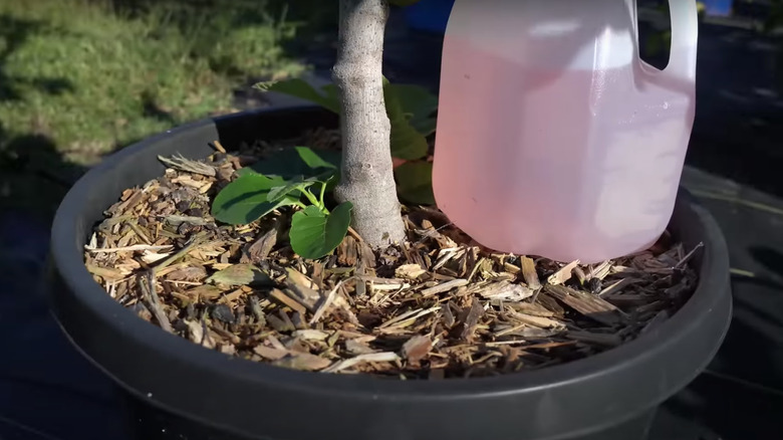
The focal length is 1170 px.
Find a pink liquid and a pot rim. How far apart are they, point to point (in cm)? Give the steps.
Pink liquid: pixel (557, 155), depth ≈ 77.1 cm
Pot rim: pixel (361, 382), depth ≈ 62.5 cm
Offset across the image ≈ 18.0 cm
Depth offset = 77.1 - 62.5 = 14.6 cm
Total distance = sqrt(offset across the image^2 + depth offset^2) = sqrt(18.0^2 + 14.6^2) = 23.2 cm
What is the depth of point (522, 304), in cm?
76.4
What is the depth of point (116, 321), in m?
0.666
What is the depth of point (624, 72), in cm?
75.6
